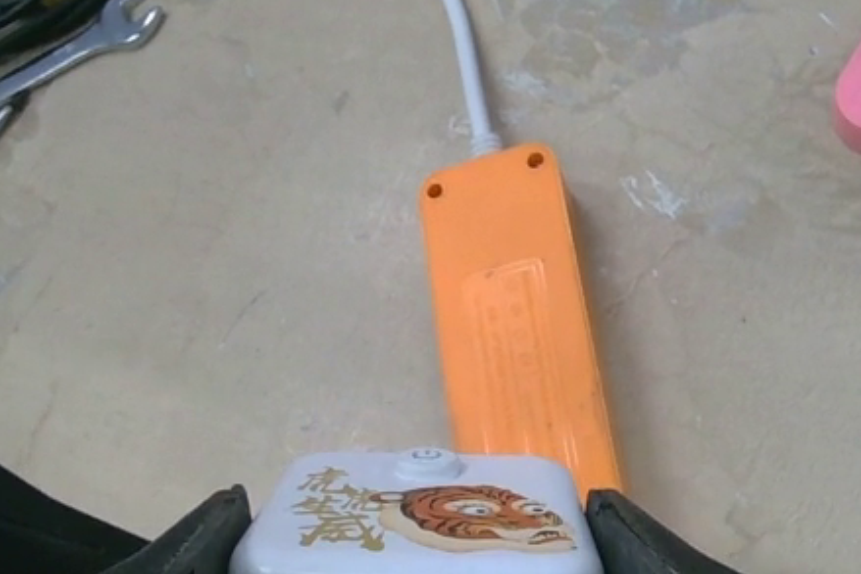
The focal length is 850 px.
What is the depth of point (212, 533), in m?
0.122
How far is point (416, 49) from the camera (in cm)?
34.9
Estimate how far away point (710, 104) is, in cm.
29.9
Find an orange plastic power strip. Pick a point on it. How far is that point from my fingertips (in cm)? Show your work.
Where the fingertips would meet: at (420, 505), depth ≈ 14.8 cm
Orange plastic power strip: at (510, 314), depth ≈ 27.3 cm
Ahead = object depth - fingertip depth = 27.3 - 14.8 = 12.5 cm
Right of the fingertips ≈ 2.7 cm
Down from the fingertips ≈ -3.9 cm
Total distance = √(ahead² + right² + down²) = √(12.5² + 2.7² + (-3.9)²) = 13.4 cm
